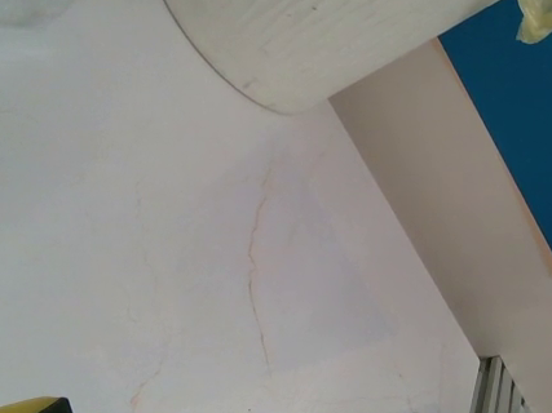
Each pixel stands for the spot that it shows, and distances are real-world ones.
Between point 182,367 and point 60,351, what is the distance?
2.71 inches

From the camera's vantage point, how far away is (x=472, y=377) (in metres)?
0.564

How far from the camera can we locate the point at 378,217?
21.80 inches

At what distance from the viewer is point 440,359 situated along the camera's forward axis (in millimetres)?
523

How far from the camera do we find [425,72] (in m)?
0.598

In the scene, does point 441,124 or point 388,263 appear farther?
point 441,124

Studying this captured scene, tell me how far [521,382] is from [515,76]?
0.406 meters

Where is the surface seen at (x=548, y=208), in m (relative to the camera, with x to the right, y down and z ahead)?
(0.324, 0.002, 0.577)

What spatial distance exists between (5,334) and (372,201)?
1.343ft

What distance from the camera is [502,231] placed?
2.001ft

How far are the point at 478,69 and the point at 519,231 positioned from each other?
0.202 m

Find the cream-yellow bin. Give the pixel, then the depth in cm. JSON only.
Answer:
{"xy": [318, 1], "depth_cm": 37.6}

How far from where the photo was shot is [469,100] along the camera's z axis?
58.4 centimetres

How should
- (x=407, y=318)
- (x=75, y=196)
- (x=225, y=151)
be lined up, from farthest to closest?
(x=407, y=318)
(x=225, y=151)
(x=75, y=196)

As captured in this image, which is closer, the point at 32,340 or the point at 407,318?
the point at 32,340

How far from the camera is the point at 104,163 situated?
30.5 centimetres

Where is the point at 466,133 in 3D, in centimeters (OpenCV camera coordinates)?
(22.8, -8.8, 59.6)

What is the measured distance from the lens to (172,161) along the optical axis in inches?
13.78
